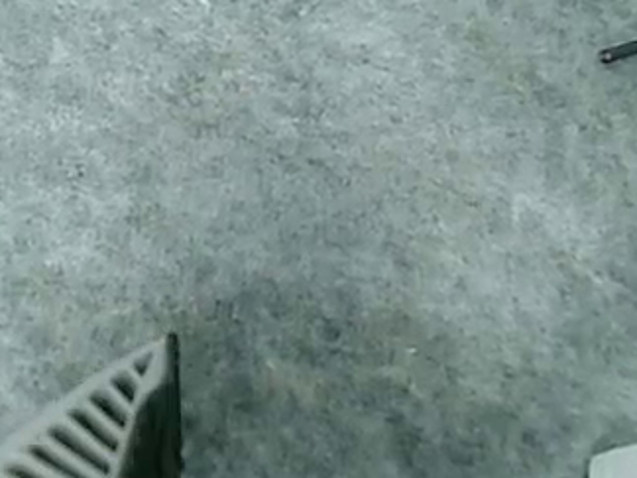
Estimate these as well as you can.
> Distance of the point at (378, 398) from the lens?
approximately 18.0cm
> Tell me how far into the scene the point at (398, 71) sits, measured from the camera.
approximately 21.4cm
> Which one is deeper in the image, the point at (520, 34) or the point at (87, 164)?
the point at (520, 34)
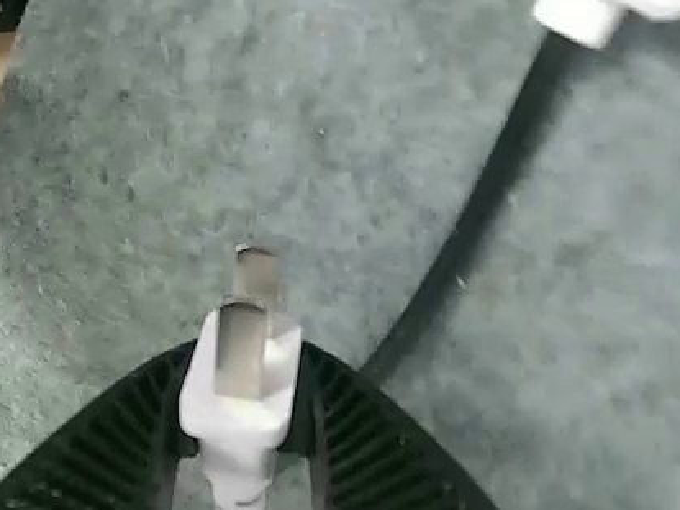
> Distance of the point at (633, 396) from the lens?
approximately 13.9cm
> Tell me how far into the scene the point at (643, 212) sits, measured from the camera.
approximately 12.9cm
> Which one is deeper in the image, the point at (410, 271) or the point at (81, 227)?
the point at (81, 227)
